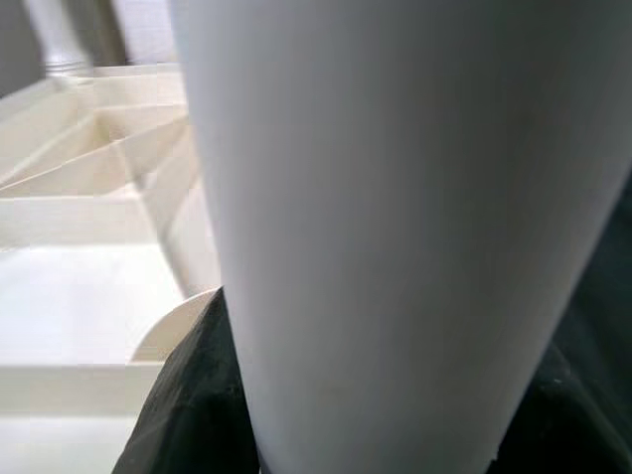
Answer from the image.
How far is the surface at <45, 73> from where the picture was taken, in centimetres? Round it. It's about 45 cm away.
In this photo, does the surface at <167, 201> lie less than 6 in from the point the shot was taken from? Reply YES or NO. NO
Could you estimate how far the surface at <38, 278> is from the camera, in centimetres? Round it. Looks like 22 cm.
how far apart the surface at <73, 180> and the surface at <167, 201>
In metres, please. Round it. Straight line: 0.09 m.
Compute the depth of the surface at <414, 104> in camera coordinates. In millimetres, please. It's 42 mm away.
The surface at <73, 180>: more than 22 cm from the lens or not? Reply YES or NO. YES
